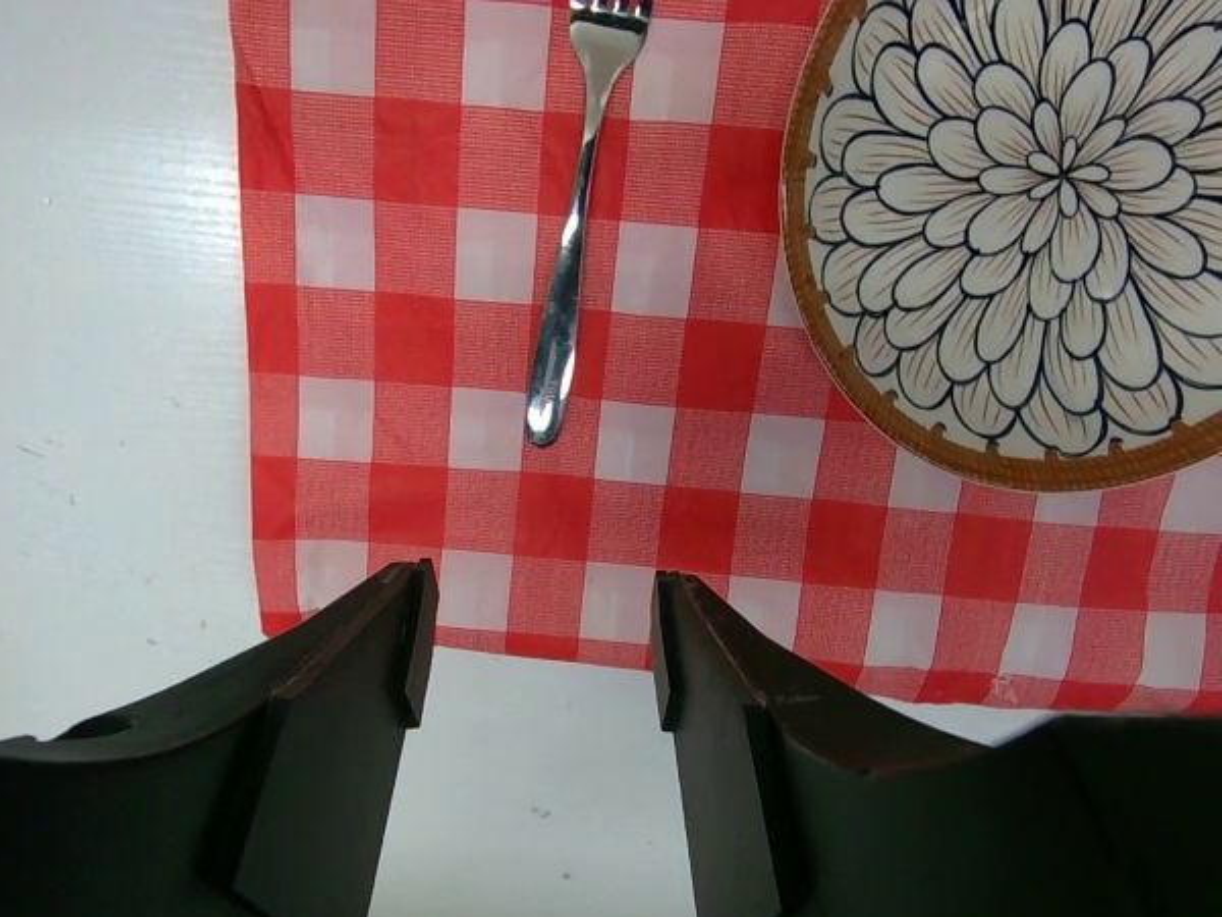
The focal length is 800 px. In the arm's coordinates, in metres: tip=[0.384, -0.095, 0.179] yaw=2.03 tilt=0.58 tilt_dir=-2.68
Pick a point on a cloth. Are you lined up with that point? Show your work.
Cloth: pixel (410, 131)
Spot straight below the gripper: (557, 414)
Offset right in the picture ≈ -0.050 m
Offset up in the picture ≈ 0.098 m
Picture right, in the arm's axes = (cos(yaw), sin(yaw)) = (cos(2.03), sin(2.03)) = (-0.443, 0.896)
Picture up, in the arm's axes = (-sin(yaw), cos(yaw)) = (-0.896, -0.443)
Move = offset right * picture right + offset up * picture up = -0.050 * (-0.443, 0.896) + 0.098 * (-0.896, -0.443) = (-0.066, -0.088) m
Goal = tip + move = (0.384, -0.095) + (-0.066, -0.088) = (0.318, -0.183) m
Distance to move = sqrt((-0.066)^2 + (-0.088)^2) = 0.110 m
Lined up (within 0.02 m)? 0.110 >= 0.02, so no
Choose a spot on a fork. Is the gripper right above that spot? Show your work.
Fork: pixel (607, 29)
Spot straight below the gripper: (557, 414)
Offset right in the picture ≈ 0.017 m
Offset up in the picture ≈ 0.130 m
Picture right, in the arm's axes = (cos(yaw), sin(yaw)) = (cos(2.03), sin(2.03)) = (-0.443, 0.896)
Picture up, in the arm's axes = (-sin(yaw), cos(yaw)) = (-0.896, -0.443)
Move = offset right * picture right + offset up * picture up = 0.017 * (-0.443, 0.896) + 0.130 * (-0.896, -0.443) = (-0.124, -0.042) m
Goal = tip + move = (0.384, -0.095) + (-0.124, -0.042) = (0.260, -0.137) m
Distance to move = sqrt((-0.124)^2 + (-0.042)^2) = 0.131 m
Lined up (within 0.02 m)? 0.131 >= 0.02, so no
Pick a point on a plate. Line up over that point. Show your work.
Plate: pixel (1003, 164)
Spot straight below the gripper: (557, 414)
Offset right in the picture ≈ 0.151 m
Offset up in the picture ≈ 0.089 m
Picture right, in the arm's axes = (cos(yaw), sin(yaw)) = (cos(2.03), sin(2.03)) = (-0.443, 0.896)
Picture up, in the arm's axes = (-sin(yaw), cos(yaw)) = (-0.896, -0.443)
Move = offset right * picture right + offset up * picture up = 0.151 * (-0.443, 0.896) + 0.089 * (-0.896, -0.443) = (-0.147, 0.096) m
Goal = tip + move = (0.384, -0.095) + (-0.147, 0.096) = (0.237, 0.001) m
Distance to move = sqrt((-0.147)^2 + 0.096^2) = 0.176 m
Lined up to begin with (within 0.02 m)? 0.176 >= 0.02, so no
